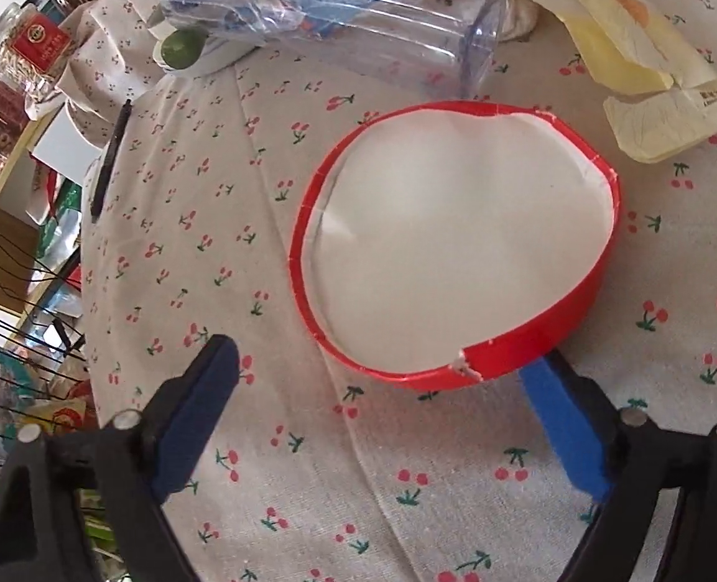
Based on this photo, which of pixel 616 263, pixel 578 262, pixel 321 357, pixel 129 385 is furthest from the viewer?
pixel 129 385

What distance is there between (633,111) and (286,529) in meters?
0.200

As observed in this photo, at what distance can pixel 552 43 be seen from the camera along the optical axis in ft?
0.453

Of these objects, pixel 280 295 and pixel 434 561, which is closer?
pixel 434 561

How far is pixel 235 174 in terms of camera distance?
0.205m

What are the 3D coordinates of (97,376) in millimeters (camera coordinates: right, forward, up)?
(-170, 204, -62)

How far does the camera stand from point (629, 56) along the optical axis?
0.277ft

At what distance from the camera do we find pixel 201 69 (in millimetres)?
257

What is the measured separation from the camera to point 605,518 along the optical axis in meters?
0.045

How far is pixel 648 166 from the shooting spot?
105 mm

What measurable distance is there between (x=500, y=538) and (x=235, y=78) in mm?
319

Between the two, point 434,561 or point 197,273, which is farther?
point 197,273

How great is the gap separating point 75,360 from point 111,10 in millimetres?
417

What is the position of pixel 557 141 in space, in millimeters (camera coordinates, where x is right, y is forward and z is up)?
(56, 91, 41)

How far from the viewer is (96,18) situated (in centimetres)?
29.6

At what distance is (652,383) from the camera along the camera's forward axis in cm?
8.8

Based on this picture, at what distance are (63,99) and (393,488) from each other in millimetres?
586

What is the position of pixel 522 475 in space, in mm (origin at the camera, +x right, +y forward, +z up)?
(47, 97, -57)

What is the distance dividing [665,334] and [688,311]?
0.012 m

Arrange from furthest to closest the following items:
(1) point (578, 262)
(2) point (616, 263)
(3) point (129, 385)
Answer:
1. (3) point (129, 385)
2. (2) point (616, 263)
3. (1) point (578, 262)

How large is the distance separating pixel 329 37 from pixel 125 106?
29.0cm

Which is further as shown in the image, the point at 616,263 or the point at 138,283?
the point at 138,283

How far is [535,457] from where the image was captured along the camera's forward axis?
9.8 cm
